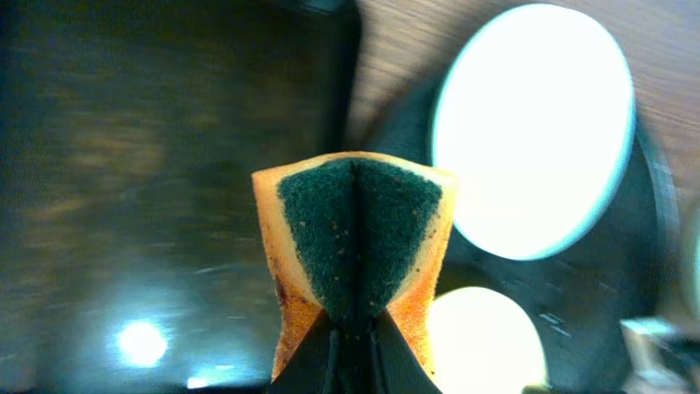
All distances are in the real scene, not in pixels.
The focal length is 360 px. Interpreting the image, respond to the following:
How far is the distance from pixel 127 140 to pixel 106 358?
0.407ft

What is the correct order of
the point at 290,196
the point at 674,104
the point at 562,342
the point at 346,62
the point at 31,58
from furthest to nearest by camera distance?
1. the point at 674,104
2. the point at 562,342
3. the point at 346,62
4. the point at 31,58
5. the point at 290,196

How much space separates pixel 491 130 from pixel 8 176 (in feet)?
0.98

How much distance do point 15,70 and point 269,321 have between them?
0.19 m

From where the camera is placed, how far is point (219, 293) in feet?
0.72

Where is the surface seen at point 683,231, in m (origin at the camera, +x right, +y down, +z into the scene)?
(0.372, 0.038, 0.397)

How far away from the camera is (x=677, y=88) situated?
0.38 meters

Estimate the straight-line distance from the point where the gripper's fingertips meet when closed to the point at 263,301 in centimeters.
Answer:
15.0

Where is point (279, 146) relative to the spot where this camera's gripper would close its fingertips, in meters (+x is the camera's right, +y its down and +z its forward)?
(-0.046, -0.067, 0.133)

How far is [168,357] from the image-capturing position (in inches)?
8.32

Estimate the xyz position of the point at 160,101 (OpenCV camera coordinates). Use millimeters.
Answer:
(-111, -55, 202)

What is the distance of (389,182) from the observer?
8.4 centimetres

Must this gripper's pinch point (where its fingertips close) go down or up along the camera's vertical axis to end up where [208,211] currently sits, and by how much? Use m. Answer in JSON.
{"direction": "up", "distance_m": 0.025}

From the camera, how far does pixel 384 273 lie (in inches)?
3.15

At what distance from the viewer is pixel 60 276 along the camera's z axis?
7.47 inches

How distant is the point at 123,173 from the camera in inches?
7.78

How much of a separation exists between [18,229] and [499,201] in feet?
1.00

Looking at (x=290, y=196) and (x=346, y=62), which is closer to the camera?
(x=290, y=196)

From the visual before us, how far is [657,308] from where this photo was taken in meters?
0.39

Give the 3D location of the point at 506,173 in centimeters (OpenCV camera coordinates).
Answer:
(12.1, -1.9, 28.0)

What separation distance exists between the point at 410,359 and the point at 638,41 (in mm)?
443

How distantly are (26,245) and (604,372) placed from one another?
1.595 ft

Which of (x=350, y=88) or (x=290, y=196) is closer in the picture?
(x=290, y=196)

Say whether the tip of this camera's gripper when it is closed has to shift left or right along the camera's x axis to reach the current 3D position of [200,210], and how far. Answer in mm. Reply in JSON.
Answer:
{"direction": "left", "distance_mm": 91}

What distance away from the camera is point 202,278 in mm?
216

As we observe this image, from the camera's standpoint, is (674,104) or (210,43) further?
(674,104)

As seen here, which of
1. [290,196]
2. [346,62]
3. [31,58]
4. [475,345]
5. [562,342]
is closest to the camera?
[290,196]
